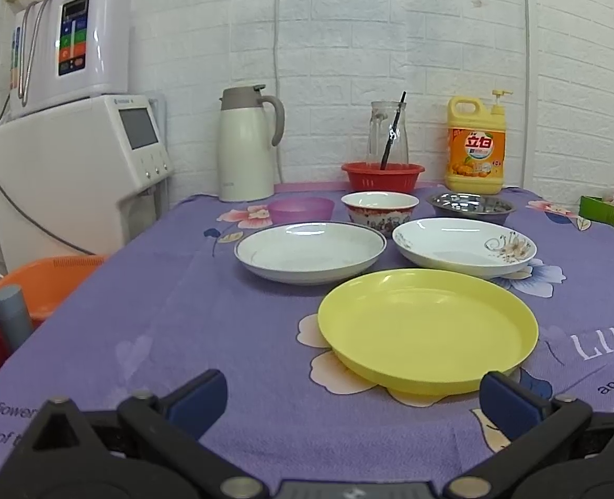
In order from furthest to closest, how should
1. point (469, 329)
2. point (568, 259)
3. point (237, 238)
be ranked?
point (237, 238), point (568, 259), point (469, 329)

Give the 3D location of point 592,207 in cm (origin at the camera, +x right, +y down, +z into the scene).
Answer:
(80.9, -13.9, 89.9)

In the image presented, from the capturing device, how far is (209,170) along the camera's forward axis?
95.5 centimetres

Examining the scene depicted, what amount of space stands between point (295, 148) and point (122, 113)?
423 mm

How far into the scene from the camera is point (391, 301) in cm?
35.8

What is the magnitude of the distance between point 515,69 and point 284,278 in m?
0.896

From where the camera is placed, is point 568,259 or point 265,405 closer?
point 265,405

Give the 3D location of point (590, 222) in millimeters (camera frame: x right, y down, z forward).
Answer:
(506, -59, 568)

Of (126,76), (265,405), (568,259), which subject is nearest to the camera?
(265,405)

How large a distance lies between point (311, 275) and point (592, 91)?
1069 millimetres

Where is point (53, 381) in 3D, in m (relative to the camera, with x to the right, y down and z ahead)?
(-0.212, 0.100, 0.256)

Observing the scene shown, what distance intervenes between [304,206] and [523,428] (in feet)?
1.764

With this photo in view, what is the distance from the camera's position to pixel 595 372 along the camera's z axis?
0.224 m

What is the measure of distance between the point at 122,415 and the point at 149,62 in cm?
100.4

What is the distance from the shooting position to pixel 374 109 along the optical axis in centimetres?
77.7

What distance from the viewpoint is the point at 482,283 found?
0.344 meters

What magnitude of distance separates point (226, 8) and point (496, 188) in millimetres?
797

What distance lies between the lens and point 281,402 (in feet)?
0.783

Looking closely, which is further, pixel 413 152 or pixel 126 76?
pixel 413 152

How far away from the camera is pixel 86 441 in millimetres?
68

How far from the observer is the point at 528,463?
0.189 ft

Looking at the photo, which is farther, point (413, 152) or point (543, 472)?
point (413, 152)

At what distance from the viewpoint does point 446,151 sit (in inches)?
36.57
